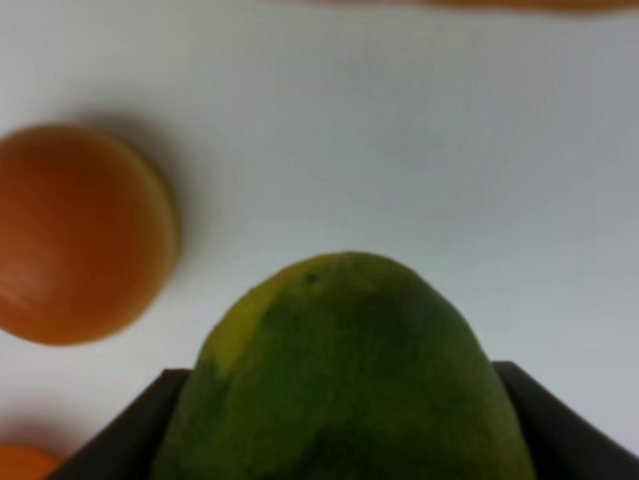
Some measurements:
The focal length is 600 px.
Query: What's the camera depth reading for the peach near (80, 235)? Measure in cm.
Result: 16.6cm
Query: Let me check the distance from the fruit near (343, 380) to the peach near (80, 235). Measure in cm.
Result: 11.0cm
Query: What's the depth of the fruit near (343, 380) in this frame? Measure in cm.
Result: 8.2cm
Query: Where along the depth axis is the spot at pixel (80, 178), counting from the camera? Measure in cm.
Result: 16.9cm
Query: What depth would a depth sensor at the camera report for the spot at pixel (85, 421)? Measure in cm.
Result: 23.7cm
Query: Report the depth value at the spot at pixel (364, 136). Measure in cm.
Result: 20.0cm
